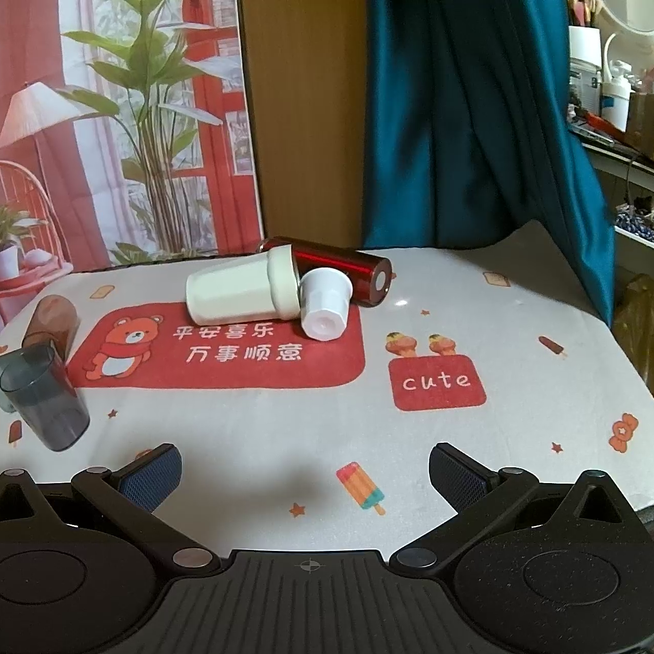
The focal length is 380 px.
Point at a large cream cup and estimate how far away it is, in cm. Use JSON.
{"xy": [243, 291], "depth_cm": 42.2}
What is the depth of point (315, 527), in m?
0.260
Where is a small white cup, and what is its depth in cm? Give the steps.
Location: (326, 302)
Endpoints: (325, 268), (327, 340)
Span in pixels = √((327 - 325)² + (340 - 268)²) = 72 px
True span ≈ 8.4 cm
Depth = focal length × true span / span in pixels = 380 × 8.4 / 72 = 44.3 cm
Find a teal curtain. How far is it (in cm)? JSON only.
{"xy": [467, 127], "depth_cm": 42.4}
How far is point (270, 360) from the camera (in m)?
0.411
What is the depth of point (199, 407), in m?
0.365
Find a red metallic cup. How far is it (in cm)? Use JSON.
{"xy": [349, 268], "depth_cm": 45.3}
